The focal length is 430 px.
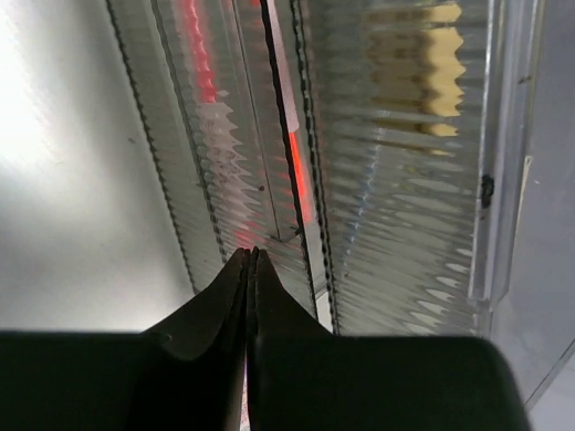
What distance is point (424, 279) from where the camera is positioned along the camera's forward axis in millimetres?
127

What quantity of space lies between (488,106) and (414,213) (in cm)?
3.5

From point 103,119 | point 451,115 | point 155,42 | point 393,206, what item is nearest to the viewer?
point 451,115

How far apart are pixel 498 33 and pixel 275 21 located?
5.4 cm

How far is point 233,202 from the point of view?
163 millimetres

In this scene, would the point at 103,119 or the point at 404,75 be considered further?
the point at 103,119

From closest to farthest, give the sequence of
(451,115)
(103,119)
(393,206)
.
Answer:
(451,115)
(393,206)
(103,119)

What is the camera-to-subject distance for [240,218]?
6.46 inches

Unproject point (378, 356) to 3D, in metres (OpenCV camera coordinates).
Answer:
(0.007, 0.011, 0.033)

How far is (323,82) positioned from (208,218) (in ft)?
0.302

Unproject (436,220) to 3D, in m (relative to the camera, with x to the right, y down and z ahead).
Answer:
(0.039, 0.001, 0.115)

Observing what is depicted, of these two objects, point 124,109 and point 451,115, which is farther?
point 124,109

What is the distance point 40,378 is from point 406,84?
0.093m

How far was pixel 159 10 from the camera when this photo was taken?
0.459 feet

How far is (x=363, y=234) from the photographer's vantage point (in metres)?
0.134

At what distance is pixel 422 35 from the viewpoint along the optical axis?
0.304 ft

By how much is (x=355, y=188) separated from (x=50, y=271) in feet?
0.456

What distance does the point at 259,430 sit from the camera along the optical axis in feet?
0.098

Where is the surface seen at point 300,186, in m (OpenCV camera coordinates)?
(0.004, -0.009, 0.134)

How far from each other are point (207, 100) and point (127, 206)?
82mm

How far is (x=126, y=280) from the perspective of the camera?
211 millimetres

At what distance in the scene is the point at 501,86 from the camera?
92mm
